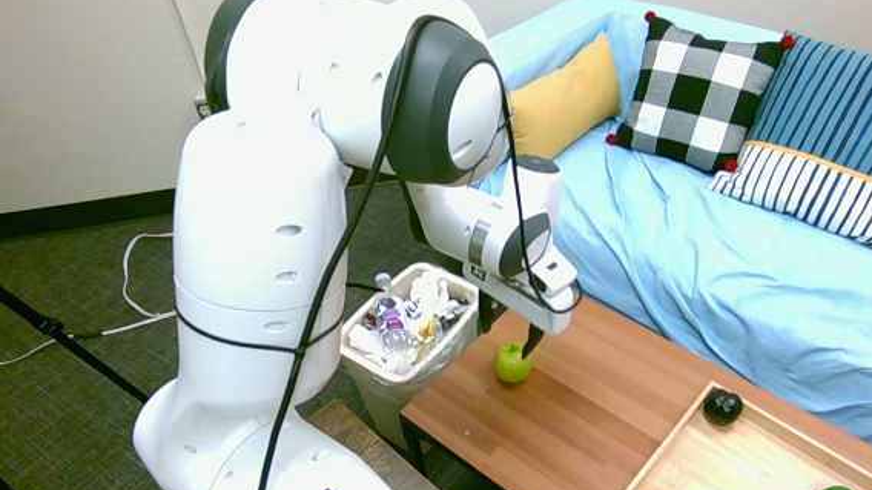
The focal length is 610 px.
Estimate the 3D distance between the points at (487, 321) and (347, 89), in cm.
70.0
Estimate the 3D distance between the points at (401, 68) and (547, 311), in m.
0.58
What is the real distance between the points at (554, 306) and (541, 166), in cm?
20.7
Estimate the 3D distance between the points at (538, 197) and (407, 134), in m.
0.45
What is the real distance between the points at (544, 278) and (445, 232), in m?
0.17
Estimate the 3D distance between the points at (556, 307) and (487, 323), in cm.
19.1
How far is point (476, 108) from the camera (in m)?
0.38
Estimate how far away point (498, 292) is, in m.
0.99
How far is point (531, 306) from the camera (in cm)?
94.9
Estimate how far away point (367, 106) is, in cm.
38.0
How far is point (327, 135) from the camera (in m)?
0.39
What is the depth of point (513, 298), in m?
0.97
